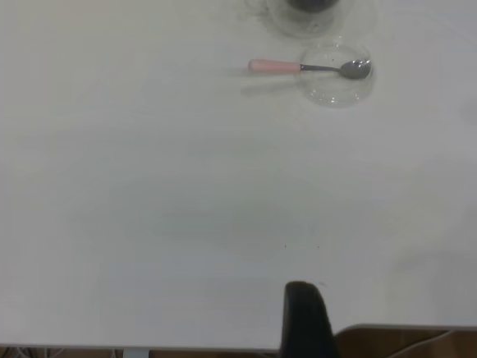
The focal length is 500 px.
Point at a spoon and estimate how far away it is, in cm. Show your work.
Pixel: (355, 69)
Edges: (249, 69), (370, 69)
Size in pixels = 370 - 249 = 121 px
True size ≈ 14.0 cm
Depth = focal length × true size / size in pixels = 500 × 14.0 / 121 = 57.9 cm
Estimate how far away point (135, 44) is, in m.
0.598
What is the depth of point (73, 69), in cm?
58.1
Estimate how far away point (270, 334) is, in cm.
45.3
